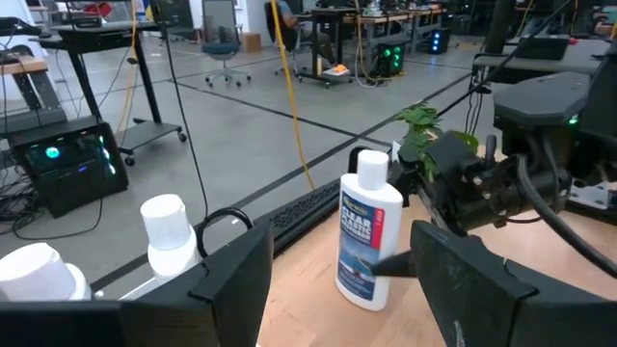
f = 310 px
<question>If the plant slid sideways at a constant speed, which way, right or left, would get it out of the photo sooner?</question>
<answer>Right</answer>
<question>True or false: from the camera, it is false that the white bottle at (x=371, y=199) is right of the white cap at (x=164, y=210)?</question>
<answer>False</answer>
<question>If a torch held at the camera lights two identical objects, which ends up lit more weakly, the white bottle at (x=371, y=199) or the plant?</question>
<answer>The plant</answer>
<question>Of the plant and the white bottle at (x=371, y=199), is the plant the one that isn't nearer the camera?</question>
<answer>Yes</answer>
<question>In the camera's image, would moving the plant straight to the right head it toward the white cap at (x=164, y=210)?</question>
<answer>No</answer>
